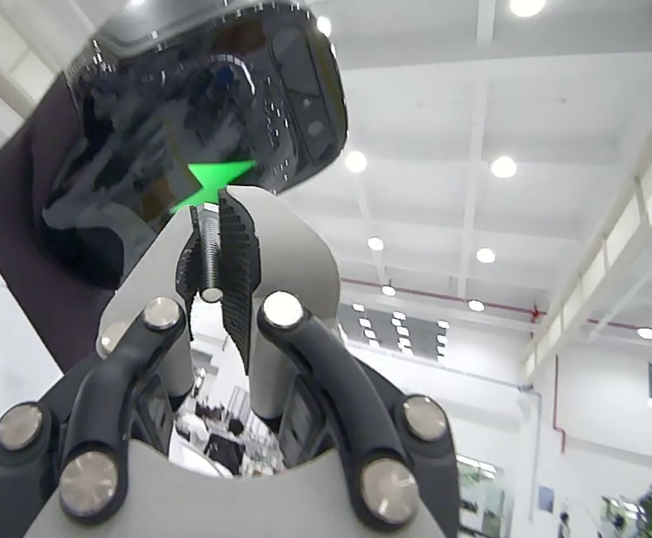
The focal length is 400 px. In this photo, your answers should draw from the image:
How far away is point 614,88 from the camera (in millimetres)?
4471

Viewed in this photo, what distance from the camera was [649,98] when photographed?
4474 mm

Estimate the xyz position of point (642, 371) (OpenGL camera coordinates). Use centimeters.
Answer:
(487.3, -157.5, -713.2)

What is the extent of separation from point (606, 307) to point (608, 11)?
4.472m

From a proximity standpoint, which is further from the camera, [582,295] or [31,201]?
[582,295]

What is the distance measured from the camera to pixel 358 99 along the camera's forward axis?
5.101m

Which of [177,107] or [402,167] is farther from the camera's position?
[402,167]

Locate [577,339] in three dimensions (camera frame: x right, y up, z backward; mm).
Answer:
(4128, -1161, -7548)

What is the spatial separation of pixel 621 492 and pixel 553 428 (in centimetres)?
110.3

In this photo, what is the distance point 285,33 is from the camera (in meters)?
0.218

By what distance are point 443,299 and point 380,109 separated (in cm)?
400.9

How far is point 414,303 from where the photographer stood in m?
8.015

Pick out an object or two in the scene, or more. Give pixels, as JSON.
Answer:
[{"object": "thin threaded bolt", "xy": [208, 258]}]

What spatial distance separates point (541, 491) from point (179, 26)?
780.9cm

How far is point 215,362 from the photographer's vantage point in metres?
7.117

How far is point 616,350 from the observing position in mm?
7340

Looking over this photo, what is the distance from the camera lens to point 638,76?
429.4 cm

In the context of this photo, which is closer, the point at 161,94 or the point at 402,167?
the point at 161,94
